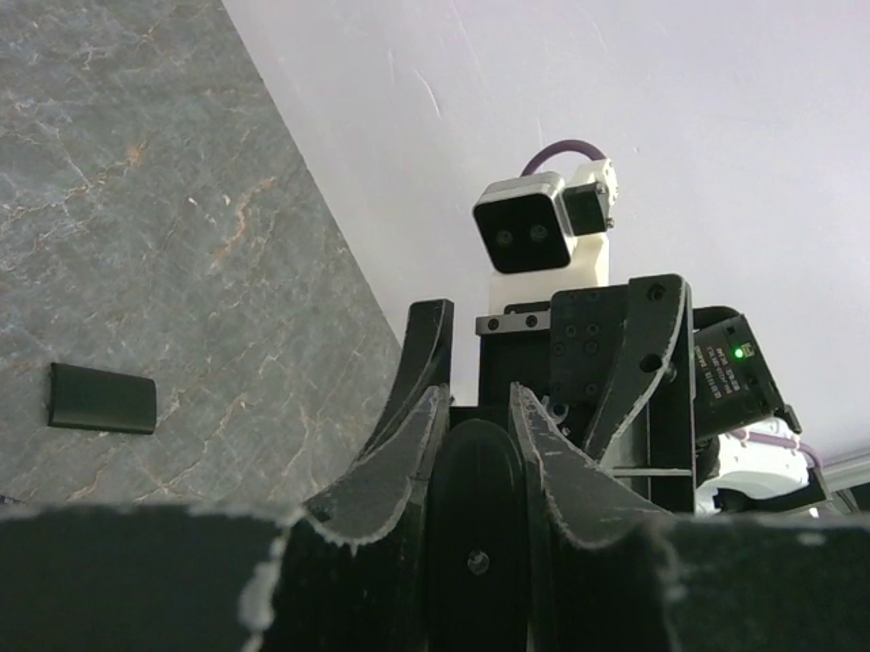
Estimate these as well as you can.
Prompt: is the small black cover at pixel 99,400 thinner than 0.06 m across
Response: yes

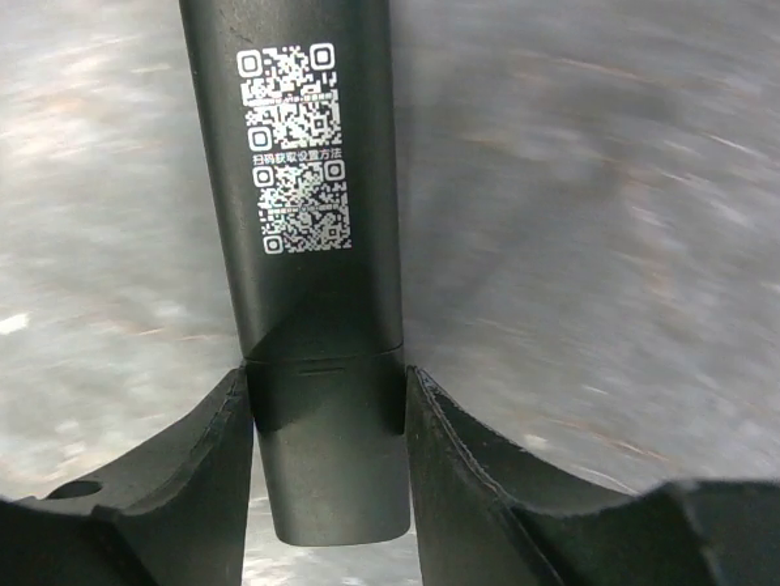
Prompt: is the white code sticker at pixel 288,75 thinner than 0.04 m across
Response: yes

